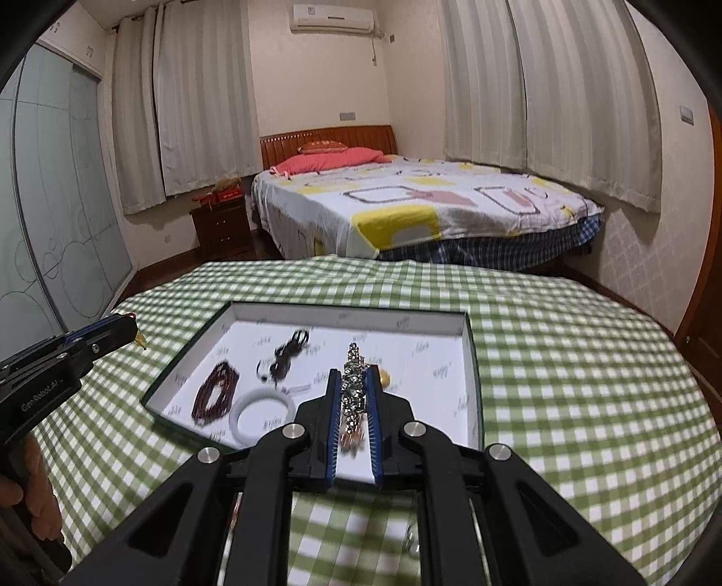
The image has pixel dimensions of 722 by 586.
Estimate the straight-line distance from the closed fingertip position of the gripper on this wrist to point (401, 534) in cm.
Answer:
13.1

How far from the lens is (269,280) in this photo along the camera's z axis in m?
0.497

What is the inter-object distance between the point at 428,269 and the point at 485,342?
0.813ft

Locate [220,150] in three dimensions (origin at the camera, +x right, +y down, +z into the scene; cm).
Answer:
(-113.3, -136.7, 190.7)

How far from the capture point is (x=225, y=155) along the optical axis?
195.0 centimetres

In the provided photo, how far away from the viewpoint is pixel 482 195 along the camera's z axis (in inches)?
32.10

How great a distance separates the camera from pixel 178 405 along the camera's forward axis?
0.854ft

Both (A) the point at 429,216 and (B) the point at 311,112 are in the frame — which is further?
(B) the point at 311,112

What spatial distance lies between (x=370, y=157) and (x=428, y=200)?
1.639m

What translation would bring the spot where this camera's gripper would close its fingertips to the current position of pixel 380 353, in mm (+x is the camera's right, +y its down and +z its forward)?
(31, 14, 184)

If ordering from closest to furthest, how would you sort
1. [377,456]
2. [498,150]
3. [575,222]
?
[377,456]
[575,222]
[498,150]

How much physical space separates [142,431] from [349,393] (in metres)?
0.284

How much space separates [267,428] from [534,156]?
1860mm

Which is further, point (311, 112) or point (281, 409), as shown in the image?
point (311, 112)

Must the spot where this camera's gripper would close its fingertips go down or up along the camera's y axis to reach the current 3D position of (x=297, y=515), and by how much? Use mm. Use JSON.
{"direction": "down", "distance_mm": 122}

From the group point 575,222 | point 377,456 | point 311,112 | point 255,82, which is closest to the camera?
point 377,456

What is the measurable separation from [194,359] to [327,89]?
9.258 feet

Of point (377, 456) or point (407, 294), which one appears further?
point (407, 294)

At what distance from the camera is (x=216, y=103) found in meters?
1.650

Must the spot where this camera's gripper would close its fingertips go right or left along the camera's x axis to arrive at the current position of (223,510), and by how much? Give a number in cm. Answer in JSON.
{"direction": "left", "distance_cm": 3.3}

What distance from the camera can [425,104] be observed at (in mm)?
1920

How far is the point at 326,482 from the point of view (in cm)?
6.1

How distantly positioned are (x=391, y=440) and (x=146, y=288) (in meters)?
2.454

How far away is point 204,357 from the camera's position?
33.0 cm

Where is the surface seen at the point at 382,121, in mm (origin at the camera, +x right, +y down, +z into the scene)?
(324, -1985, 2437)

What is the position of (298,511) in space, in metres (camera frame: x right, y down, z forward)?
(-0.041, 0.156, 0.168)

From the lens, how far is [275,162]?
2.178m
